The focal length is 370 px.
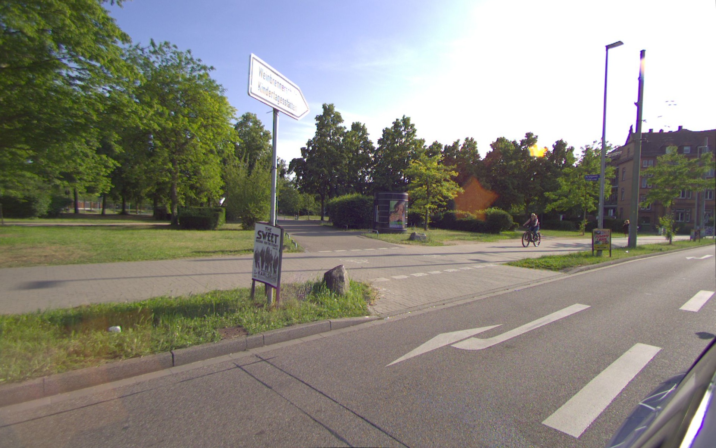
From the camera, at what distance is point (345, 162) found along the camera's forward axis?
45426mm

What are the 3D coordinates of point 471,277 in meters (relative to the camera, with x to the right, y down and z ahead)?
(2.90, 1.37, 9.12)

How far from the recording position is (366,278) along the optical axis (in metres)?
8.01

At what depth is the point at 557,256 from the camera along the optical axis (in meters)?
14.0

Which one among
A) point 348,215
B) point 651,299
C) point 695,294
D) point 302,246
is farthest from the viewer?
point 348,215

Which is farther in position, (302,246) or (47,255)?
(302,246)

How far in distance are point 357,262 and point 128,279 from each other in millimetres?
5551

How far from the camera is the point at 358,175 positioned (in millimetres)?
46066

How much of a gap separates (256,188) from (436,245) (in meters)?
13.6

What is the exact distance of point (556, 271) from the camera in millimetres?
10786

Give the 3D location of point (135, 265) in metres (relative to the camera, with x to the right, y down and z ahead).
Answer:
(-4.76, 0.96, 8.08)

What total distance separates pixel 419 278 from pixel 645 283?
5.80 meters

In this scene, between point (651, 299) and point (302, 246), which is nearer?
point (651, 299)

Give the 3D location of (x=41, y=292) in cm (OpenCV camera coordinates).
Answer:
(-471, 106, 560)

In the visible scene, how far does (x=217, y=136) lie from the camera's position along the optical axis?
26.2m

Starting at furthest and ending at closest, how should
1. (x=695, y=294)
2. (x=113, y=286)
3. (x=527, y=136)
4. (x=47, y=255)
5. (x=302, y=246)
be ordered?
(x=527, y=136) → (x=302, y=246) → (x=47, y=255) → (x=695, y=294) → (x=113, y=286)

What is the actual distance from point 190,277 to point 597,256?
1460 cm

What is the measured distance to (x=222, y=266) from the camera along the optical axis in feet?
27.9

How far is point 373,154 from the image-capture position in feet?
175

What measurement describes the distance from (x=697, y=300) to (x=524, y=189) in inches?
1938

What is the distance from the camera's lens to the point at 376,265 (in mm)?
9982

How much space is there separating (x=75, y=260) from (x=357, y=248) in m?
8.37
